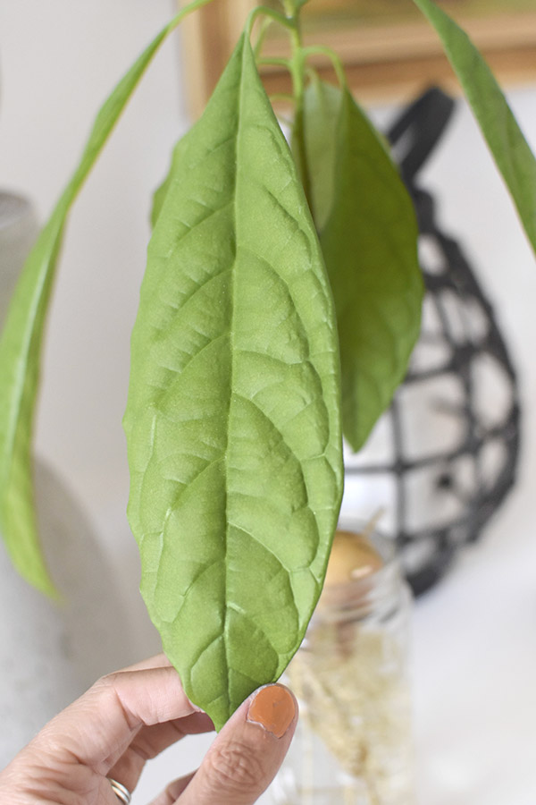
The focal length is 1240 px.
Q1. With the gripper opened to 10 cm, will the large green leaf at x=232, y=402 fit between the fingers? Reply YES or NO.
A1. YES

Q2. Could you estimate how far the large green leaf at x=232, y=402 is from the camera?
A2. Around 32.7 cm.

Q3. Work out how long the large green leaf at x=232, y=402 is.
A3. Looks like 18.0 cm.

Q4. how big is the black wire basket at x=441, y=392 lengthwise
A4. Approximately 26.1 cm.

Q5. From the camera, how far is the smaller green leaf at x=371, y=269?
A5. It's 43.6 cm away.

